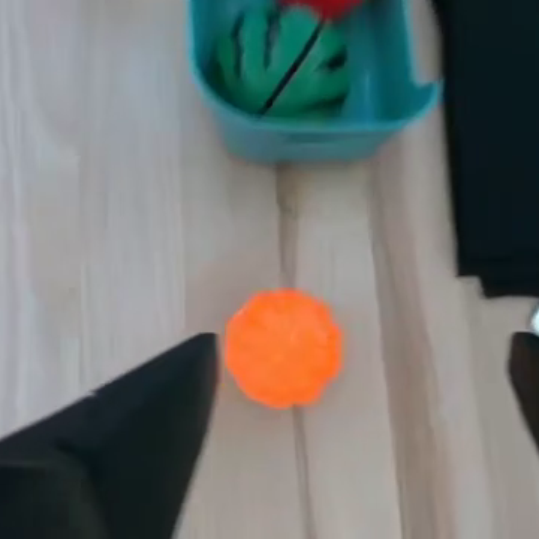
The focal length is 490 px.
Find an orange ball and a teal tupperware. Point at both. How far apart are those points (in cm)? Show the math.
Orange ball: at (282, 339), depth ≈ 19.9 cm
Teal tupperware: at (388, 99), depth ≈ 24.3 cm
Offset across the image ≈ 12.4 cm
Depth offset = 24.3 - 19.9 = 4.4 cm
Distance = √(offset across the image² + depth offset²) = √(12.4² + 4.4²) = 13.2 cm
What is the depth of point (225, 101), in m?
0.20
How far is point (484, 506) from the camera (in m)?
0.24
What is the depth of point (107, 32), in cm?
24.3
